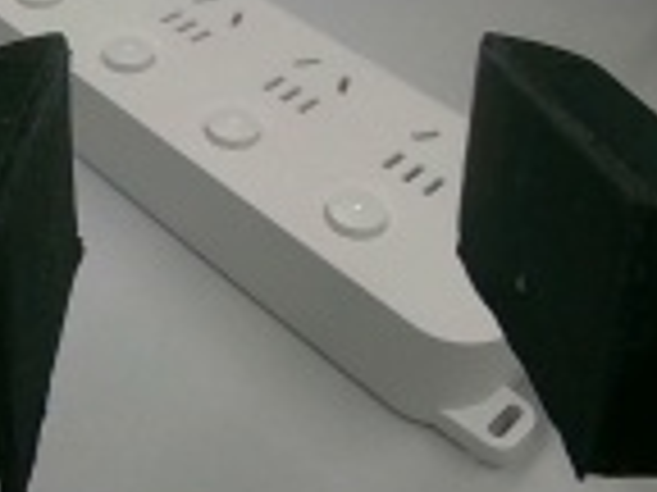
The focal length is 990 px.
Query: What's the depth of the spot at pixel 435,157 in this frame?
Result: Around 10.3 inches.
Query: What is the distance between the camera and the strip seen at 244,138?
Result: Around 10.0 inches.
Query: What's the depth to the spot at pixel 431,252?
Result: Around 9.3 inches.
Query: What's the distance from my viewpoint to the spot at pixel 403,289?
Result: Around 9.0 inches.
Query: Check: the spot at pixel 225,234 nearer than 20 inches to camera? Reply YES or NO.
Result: YES.
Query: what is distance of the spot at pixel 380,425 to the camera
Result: Around 9.5 inches.
